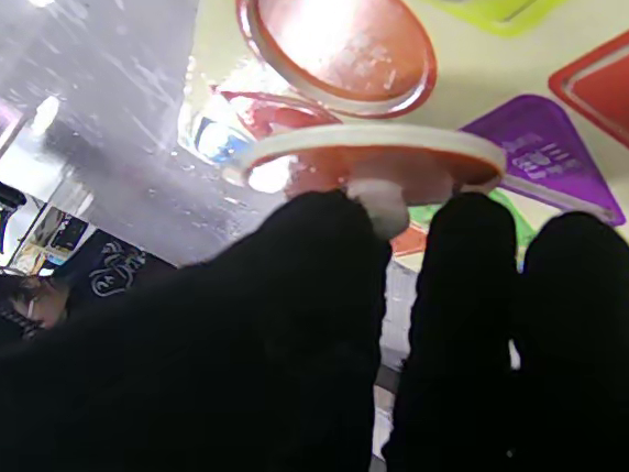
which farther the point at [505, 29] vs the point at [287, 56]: the point at [287, 56]
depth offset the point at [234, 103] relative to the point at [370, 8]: 71 mm
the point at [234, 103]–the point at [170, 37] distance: 25 mm
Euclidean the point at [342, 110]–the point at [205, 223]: 249 mm
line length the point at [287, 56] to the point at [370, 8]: 35 mm
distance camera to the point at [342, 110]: 158 mm
